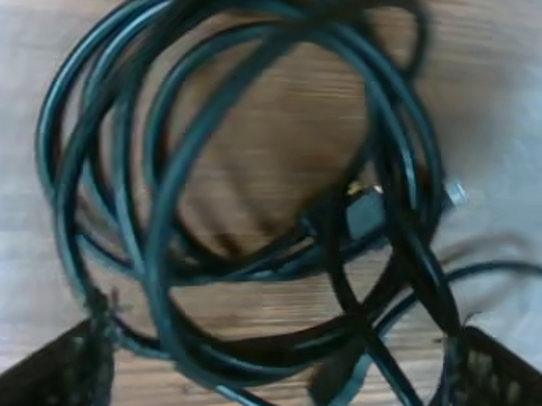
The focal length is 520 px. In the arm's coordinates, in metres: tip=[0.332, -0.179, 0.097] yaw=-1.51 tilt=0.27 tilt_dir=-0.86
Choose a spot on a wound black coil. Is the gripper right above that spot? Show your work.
Wound black coil: pixel (398, 181)
Going straight down, the gripper lands at: (224, 171)
Offset right in the image ≈ 0.068 m
Offset up in the image ≈ -0.006 m
Image right, in the arm's axes = (cos(yaw), sin(yaw)) = (cos(-1.51), sin(-1.51)) = (0.061, -0.998)
Image up, in the arm's axes = (-sin(yaw), cos(yaw)) = (0.998, 0.061)
Move = offset right * image right + offset up * image up = 0.068 * (0.061, -0.998) + (-0.006) * (0.998, 0.061) = (-0.002, -0.068) m
Goal = tip + move = (0.332, -0.179) + (-0.002, -0.068) = (0.330, -0.247) m
Distance to move = sqrt((-0.002)^2 + (-0.068)^2) = 0.068 m
Lined up (within 0.02 m)? 0.068 >= 0.02, so no
